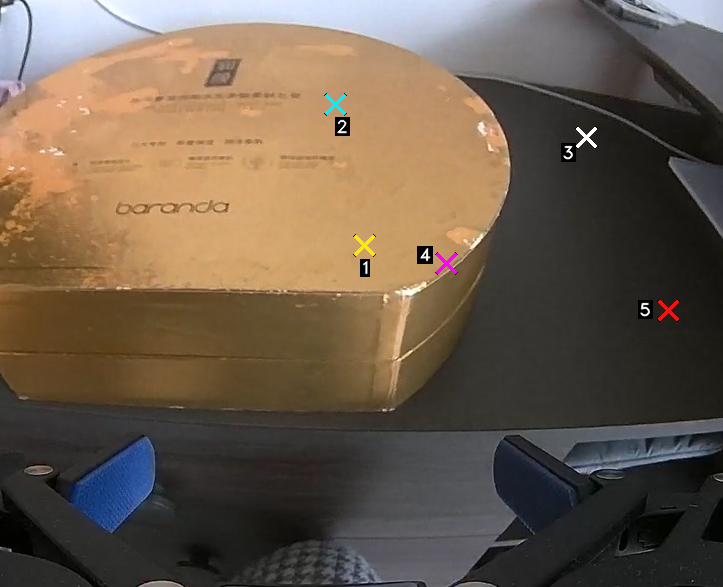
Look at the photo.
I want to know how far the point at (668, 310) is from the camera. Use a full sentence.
Along the camera's viewing axis, the point at (668, 310) is 14.0 inches out.
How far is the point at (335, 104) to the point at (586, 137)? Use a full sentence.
The point at (335, 104) and the point at (586, 137) are 12.9 inches apart.
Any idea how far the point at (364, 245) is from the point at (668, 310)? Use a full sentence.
Going straight from the point at (364, 245) to the point at (668, 310) covers 10.3 inches.
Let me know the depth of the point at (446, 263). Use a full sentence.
In this image, the depth of the point at (446, 263) is roughly 9.1 inches.
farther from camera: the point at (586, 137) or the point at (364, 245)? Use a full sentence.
Between the point at (586, 137) and the point at (364, 245), the object deeper in the scene is the point at (586, 137).
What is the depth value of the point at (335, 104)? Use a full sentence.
The distance from the camera to the point at (335, 104) is 12.3 inches.
